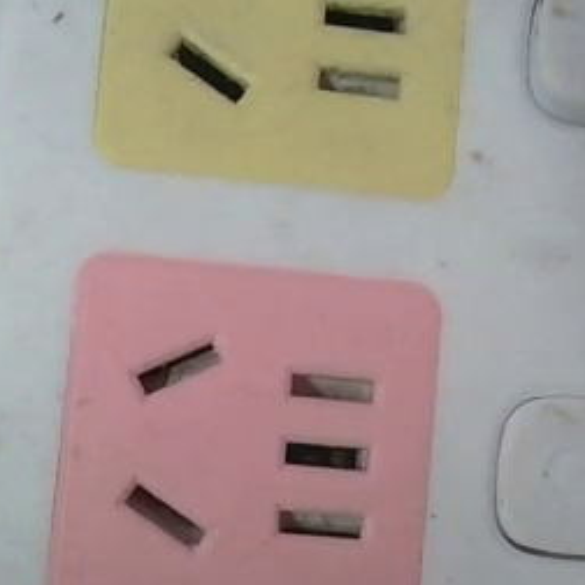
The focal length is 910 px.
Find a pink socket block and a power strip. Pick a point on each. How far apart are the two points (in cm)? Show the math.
Pink socket block: pixel (251, 407), depth ≈ 8.3 cm
Power strip: pixel (344, 477), depth ≈ 8.3 cm
Gap across the image ≈ 1.1 cm
Depth gap = 8.3 - 8.3 = 0.0 cm
Straight-line distance = sqrt(gap across the image^2 + depth gap^2) = sqrt(1.1^2 + 0.0^2) = 1.1 cm
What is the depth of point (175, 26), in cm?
8.5
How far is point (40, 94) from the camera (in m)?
0.08
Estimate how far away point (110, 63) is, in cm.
8.4
